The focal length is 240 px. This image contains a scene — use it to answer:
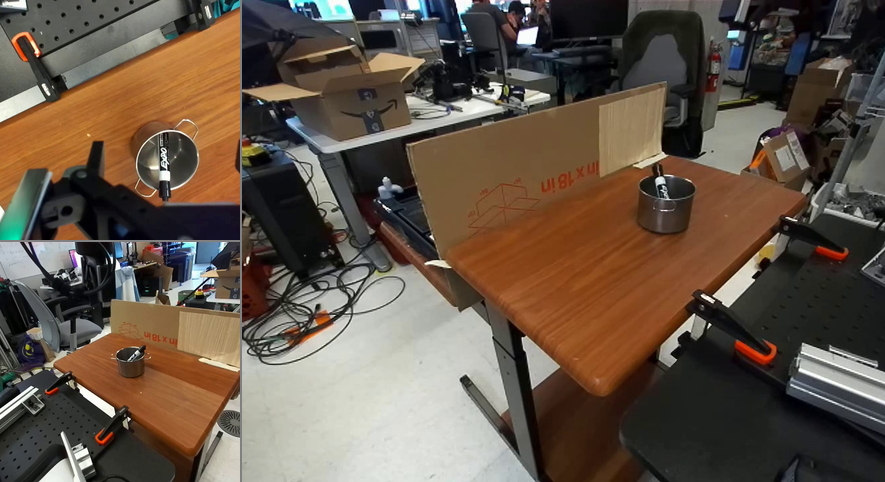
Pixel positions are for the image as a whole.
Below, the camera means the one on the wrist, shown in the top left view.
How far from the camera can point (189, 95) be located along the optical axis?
0.402 meters

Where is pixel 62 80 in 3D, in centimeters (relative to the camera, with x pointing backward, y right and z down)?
(-43.2, -10.0, -7.0)

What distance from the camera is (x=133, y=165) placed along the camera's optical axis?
42.6cm

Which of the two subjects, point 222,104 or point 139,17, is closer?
point 139,17

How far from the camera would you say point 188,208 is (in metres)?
0.088

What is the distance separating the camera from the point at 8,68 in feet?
1.237

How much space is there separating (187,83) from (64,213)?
1.098 feet

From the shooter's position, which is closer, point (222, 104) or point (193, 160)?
point (193, 160)

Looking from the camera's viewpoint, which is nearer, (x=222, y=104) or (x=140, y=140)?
(x=140, y=140)

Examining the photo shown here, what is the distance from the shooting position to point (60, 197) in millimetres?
103

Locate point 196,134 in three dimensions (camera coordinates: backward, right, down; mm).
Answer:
(-421, 134, 25)

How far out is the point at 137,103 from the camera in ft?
1.303

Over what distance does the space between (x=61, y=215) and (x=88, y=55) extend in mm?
320

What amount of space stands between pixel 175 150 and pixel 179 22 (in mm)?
224

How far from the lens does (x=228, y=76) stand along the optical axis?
39.9cm

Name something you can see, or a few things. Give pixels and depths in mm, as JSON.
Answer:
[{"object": "table", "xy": [215, 83], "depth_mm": 400}, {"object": "perforated bench", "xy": [57, 27], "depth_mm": 368}, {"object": "marker", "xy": [164, 159], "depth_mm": 367}, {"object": "bowl", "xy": [185, 159], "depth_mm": 395}]

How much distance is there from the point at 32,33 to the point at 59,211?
328mm

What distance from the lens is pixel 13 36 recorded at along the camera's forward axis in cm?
36.4
